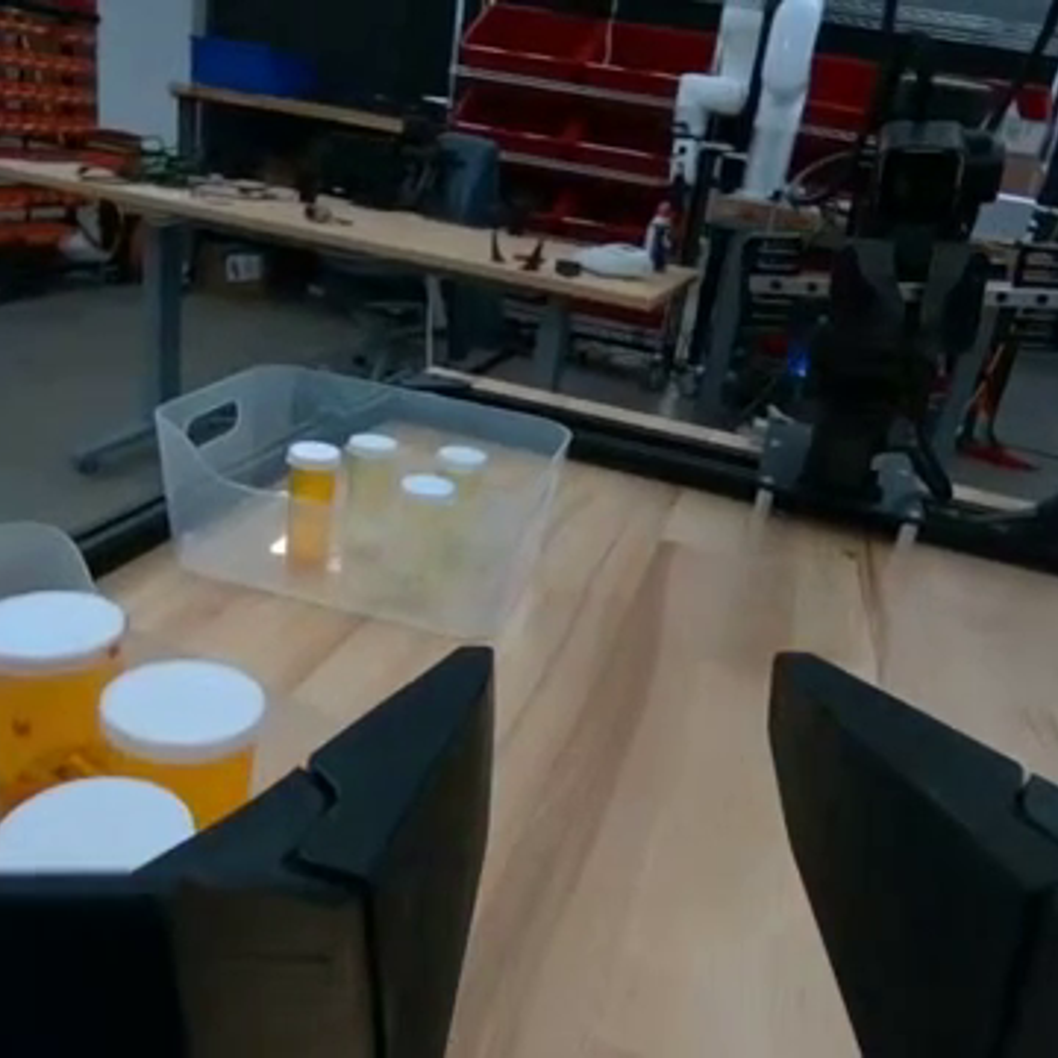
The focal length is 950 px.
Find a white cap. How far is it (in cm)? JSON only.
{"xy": [98, 824], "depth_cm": 23.5}
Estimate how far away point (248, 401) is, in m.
0.567
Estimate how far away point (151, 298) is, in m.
3.065
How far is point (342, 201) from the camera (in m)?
3.095
